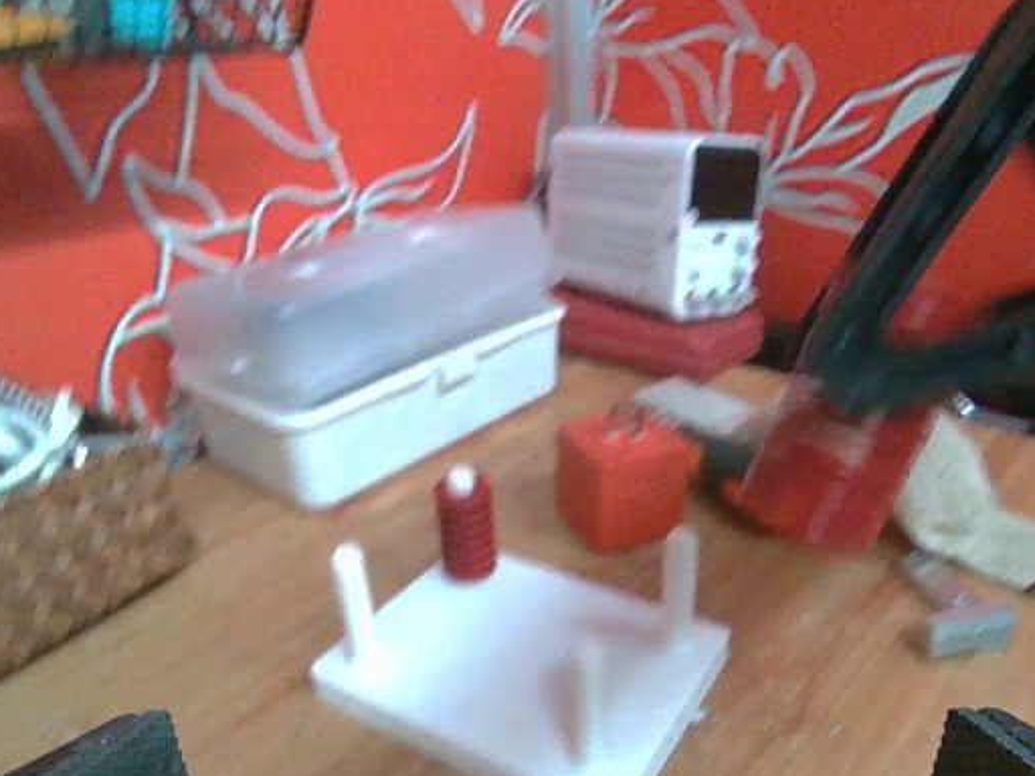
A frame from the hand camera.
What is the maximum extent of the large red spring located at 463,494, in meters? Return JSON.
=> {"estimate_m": 0.059}
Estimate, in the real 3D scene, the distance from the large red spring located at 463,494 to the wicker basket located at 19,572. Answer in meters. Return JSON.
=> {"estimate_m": 0.212}
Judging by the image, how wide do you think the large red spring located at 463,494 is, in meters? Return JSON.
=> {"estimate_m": 0.026}
